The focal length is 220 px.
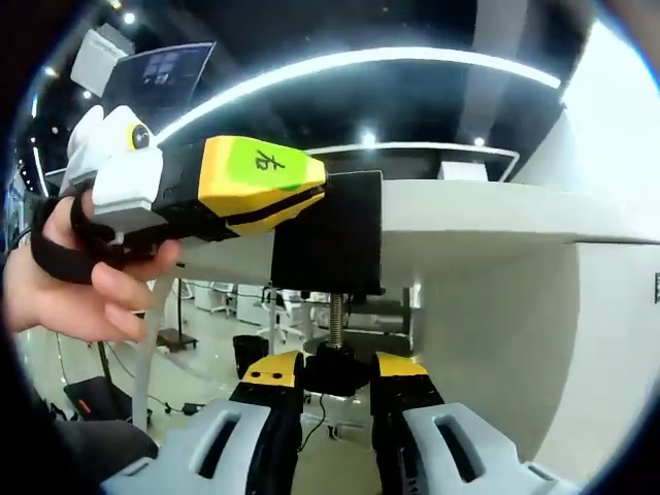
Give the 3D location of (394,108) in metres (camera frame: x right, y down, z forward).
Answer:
(0.714, -1.849, 2.374)

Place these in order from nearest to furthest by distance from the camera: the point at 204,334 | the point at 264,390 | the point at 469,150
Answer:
the point at 264,390, the point at 204,334, the point at 469,150

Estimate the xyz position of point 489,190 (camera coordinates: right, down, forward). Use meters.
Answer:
(0.066, -0.026, 0.078)

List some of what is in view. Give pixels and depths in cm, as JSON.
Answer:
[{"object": "screw knob", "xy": [332, 363], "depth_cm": 9.6}]

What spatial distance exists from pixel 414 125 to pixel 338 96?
3.723ft

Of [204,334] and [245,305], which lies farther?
[245,305]

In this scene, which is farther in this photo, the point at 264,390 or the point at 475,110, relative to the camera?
the point at 475,110

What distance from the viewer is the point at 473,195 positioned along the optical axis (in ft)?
0.261

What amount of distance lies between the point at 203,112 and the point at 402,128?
8.933ft

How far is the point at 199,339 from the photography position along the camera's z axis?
1.668 metres

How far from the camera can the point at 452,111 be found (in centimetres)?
220.3

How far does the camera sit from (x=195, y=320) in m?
2.246

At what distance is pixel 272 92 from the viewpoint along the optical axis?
2134 mm

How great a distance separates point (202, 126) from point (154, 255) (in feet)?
12.313

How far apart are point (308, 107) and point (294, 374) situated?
3081 mm

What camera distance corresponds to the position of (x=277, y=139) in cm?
306.3

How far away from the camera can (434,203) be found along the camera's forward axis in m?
0.084

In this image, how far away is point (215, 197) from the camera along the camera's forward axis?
2.54 inches
